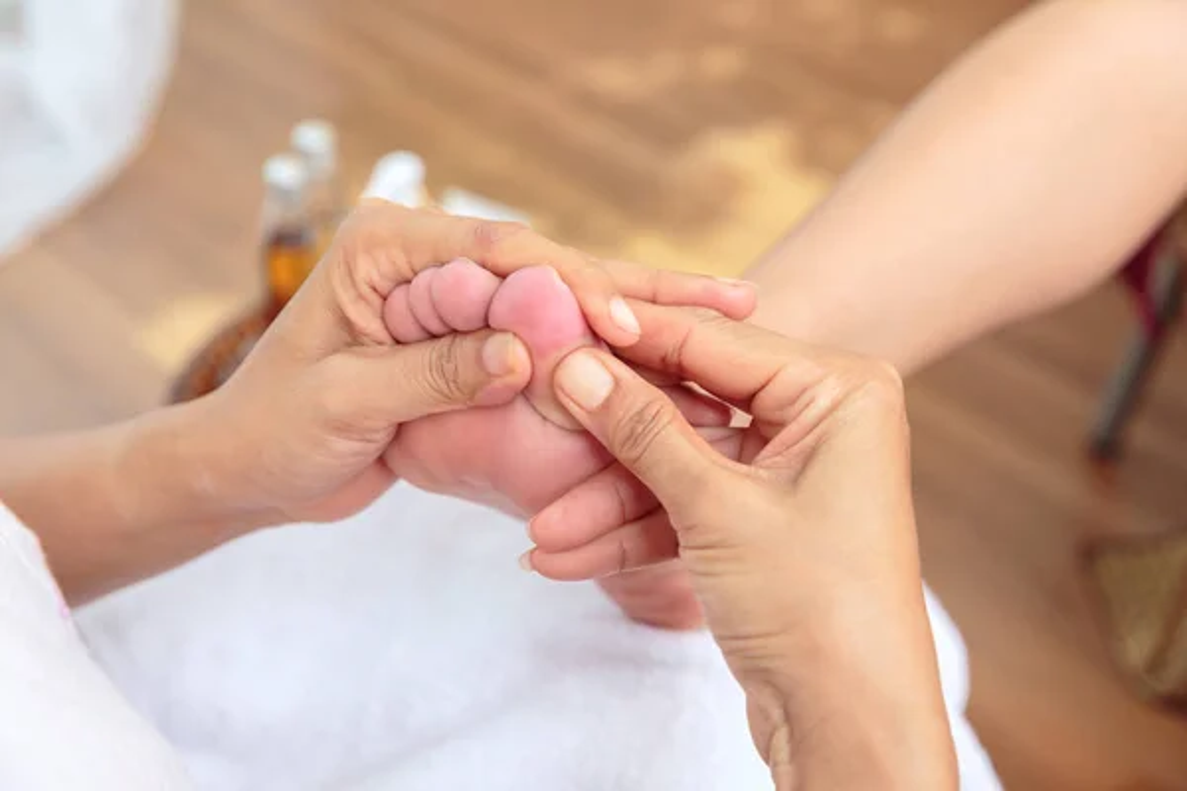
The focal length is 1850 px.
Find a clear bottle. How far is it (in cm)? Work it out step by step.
Location: (285, 230)
Endpoints: (272, 319), (287, 155)
Apparent size = √((287 − 272)² + (319 − 155)²) = 165 px
True size ≈ 8.5 cm
Depth = focal length × true size ÷ apparent size = 1850 × 8.5 ÷ 165 = 95.3 cm
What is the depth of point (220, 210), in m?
1.274
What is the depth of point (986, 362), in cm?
118.9
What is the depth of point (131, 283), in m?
1.208
